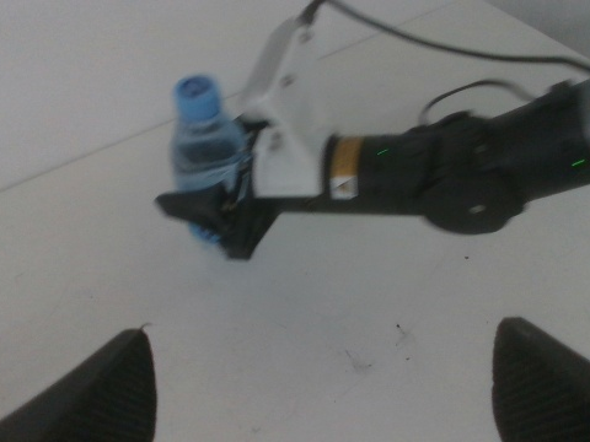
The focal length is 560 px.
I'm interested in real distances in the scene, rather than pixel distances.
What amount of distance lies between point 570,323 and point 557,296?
2.7cm

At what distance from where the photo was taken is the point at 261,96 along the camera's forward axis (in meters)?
0.340

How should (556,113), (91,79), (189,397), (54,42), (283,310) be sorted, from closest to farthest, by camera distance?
(556,113) < (189,397) < (283,310) < (54,42) < (91,79)

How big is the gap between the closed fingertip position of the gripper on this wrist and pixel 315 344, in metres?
0.357

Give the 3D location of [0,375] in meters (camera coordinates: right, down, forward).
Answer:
(-0.240, 0.126, 0.462)

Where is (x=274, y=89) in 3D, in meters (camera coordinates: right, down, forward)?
(-0.012, -0.081, 0.343)

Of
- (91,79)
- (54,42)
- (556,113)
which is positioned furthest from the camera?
(91,79)

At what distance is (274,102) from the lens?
343 millimetres

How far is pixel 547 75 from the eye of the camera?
697mm

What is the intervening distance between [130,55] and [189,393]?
0.347 metres

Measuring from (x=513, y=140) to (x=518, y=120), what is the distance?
1.2 cm

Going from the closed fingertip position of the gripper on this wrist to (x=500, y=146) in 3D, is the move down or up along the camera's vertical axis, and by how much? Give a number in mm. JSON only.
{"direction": "up", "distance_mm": 72}

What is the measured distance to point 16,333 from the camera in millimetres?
487

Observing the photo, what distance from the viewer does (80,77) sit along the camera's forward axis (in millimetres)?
565

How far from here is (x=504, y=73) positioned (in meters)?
0.703

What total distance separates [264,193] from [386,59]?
1.324 feet

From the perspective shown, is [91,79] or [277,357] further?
[91,79]

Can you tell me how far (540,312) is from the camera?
0.478m

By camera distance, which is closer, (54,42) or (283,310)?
(283,310)

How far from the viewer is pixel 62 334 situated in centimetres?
48.4

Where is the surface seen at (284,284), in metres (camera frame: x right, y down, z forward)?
(-0.009, 0.058, 0.507)

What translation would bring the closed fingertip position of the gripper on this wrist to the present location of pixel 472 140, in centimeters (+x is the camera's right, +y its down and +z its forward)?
(9.8, -7.7, 20.9)

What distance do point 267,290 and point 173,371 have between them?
10.6 centimetres

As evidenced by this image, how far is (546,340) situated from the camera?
10.1cm

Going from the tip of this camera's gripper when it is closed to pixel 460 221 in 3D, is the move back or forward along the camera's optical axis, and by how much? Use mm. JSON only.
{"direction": "forward", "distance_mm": 226}

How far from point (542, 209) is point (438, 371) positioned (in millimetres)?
217
